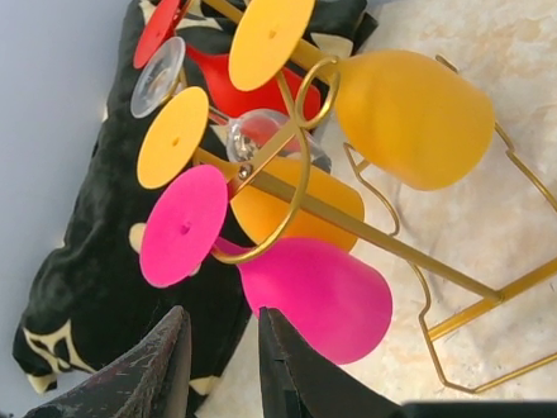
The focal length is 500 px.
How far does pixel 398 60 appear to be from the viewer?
1.073 feet

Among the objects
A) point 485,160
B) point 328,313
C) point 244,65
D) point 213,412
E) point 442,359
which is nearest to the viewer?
point 244,65

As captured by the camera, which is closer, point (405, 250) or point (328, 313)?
point (328, 313)

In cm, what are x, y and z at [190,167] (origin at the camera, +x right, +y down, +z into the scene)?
(-5.6, -2.6, 31.3)

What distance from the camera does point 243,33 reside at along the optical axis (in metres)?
0.312

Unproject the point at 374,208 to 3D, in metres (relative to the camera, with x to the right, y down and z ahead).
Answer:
(0.121, 0.000, 0.646)

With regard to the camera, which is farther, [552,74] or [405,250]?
[552,74]

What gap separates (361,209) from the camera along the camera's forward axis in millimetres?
409

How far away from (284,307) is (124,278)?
44.0 cm

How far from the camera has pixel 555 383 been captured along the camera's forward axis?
1.389 feet

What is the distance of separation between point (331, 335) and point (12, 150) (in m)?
0.648

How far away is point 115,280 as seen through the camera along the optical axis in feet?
2.272

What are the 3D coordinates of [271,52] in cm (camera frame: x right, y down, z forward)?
(-0.4, -8.5, 28.0)

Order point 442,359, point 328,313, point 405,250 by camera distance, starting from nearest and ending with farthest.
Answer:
point 328,313
point 405,250
point 442,359

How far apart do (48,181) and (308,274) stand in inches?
24.51

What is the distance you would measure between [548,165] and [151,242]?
1.292 ft

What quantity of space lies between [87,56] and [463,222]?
0.623m

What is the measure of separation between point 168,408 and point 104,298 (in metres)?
0.650

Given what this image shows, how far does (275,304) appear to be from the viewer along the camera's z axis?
316 millimetres

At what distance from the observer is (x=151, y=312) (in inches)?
27.64

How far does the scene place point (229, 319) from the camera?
74.4 cm

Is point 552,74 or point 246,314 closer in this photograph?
point 552,74

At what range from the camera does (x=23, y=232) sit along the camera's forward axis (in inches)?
30.75
